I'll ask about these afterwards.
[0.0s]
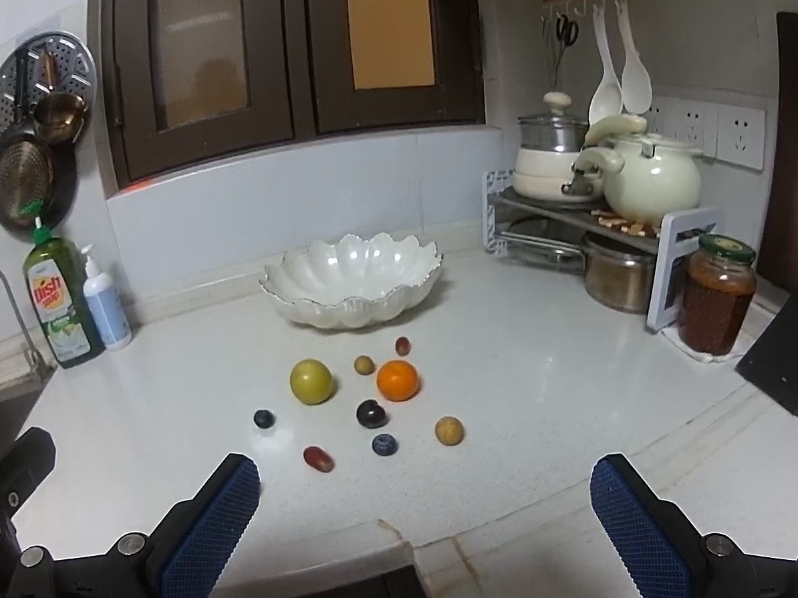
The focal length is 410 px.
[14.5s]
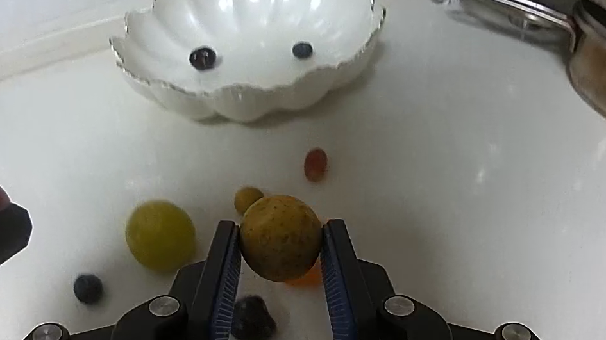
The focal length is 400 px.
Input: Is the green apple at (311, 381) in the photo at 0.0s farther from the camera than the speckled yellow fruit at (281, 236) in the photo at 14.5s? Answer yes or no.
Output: Yes
